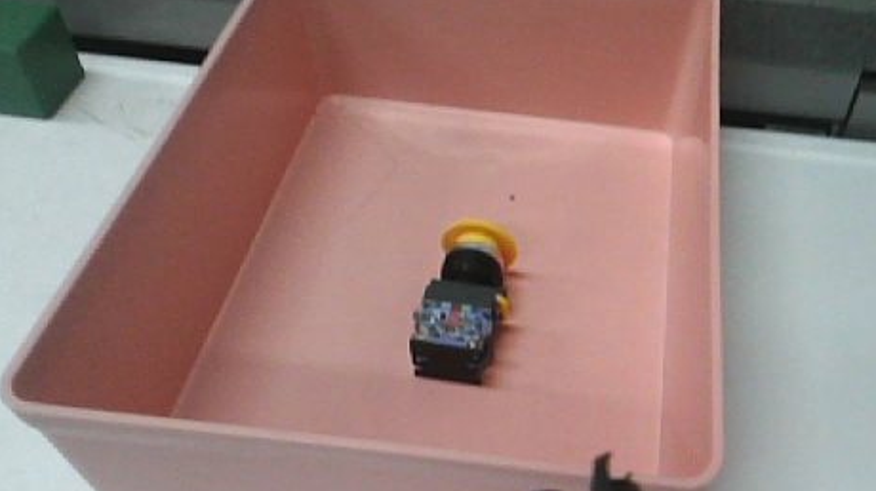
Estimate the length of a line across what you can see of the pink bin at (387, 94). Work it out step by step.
Physical size ≈ 23.8 cm
Opposite edges: (107, 223), (717, 287)
Size in pixels = √((717 − 107)² + (287 − 223)²) = 613 px
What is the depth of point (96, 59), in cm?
58.6
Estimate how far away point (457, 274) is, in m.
0.452
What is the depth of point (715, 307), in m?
0.353
